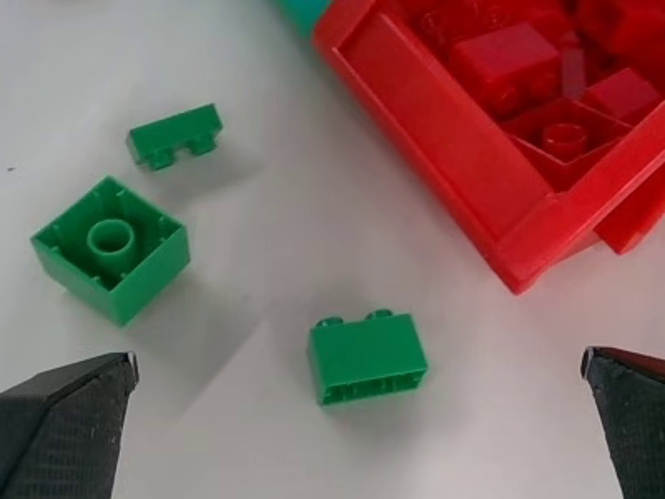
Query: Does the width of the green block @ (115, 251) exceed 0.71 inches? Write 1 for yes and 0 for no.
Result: 1
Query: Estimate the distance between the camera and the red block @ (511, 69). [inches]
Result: 8.3
